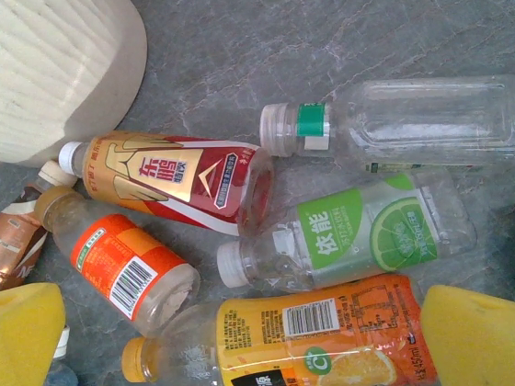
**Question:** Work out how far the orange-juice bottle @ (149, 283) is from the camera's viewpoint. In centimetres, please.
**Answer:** 24.1 cm

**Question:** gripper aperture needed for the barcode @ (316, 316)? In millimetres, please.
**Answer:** 16 mm

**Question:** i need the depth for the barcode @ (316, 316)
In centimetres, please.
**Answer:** 21.5 cm

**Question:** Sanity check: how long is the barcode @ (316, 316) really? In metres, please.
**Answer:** 0.032 m

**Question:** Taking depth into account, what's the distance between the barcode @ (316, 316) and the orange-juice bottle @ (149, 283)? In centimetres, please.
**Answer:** 11.1 cm

